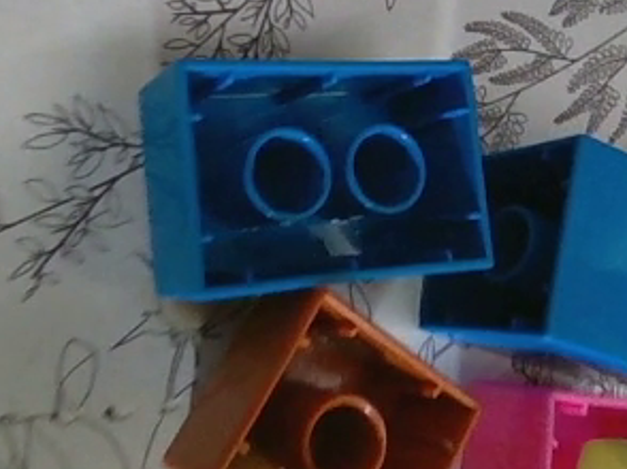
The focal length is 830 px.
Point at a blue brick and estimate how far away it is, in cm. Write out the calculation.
Pixel: (295, 173)
Edges: (147, 186), (478, 151)
Apparent size = √((478 - 147)² + (186 - 151)²) = 333 px
Real size ≈ 5.0 cm
Depth = focal length · real size / apparent size = 830 · 5.0 / 333 = 12.5 cm
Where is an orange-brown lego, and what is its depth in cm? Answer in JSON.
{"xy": [295, 457], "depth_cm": 11.3}
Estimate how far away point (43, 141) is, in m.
0.126
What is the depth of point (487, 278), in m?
0.135
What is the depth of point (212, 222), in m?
0.117
